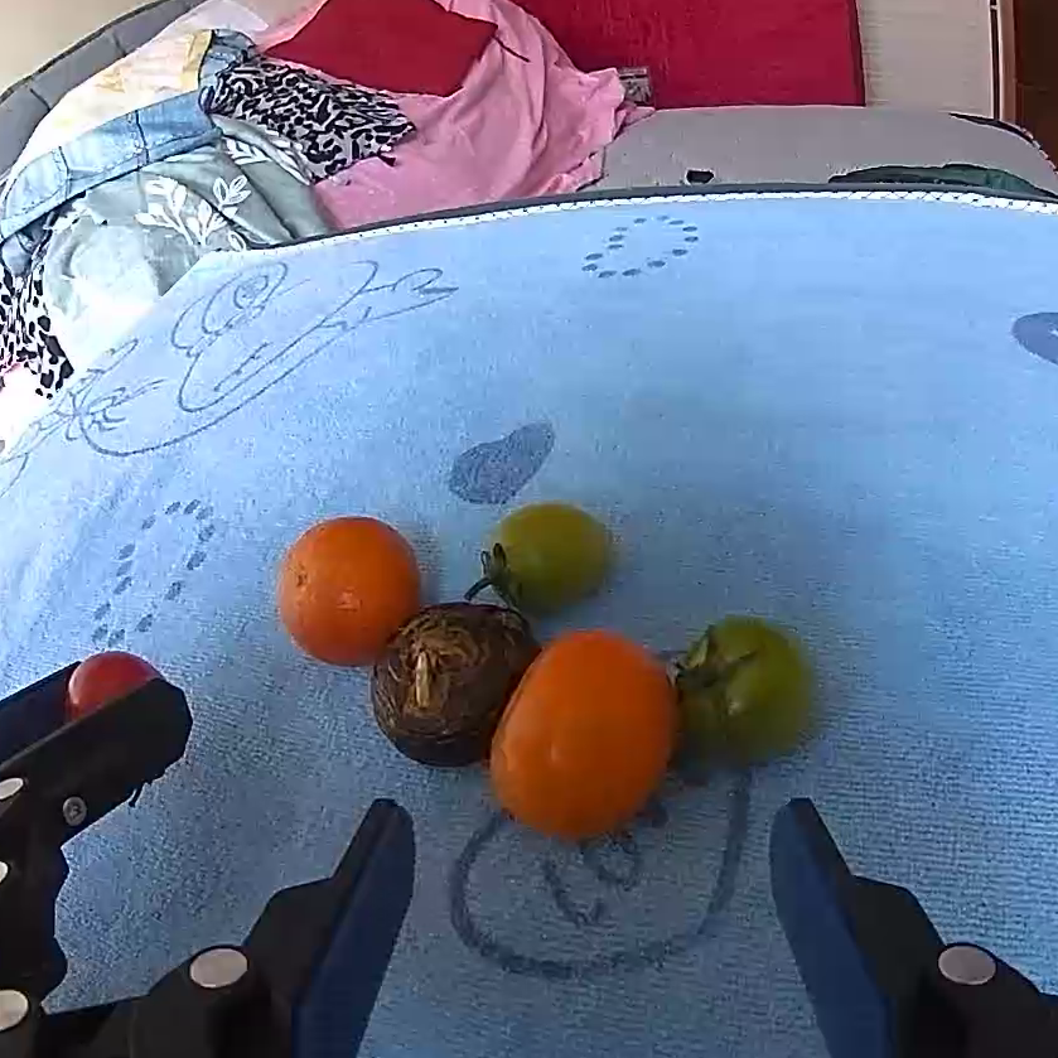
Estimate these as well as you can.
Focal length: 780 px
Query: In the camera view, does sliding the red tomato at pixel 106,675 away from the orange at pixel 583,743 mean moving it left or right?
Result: left
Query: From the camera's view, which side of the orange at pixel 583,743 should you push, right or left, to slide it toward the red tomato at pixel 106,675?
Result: right
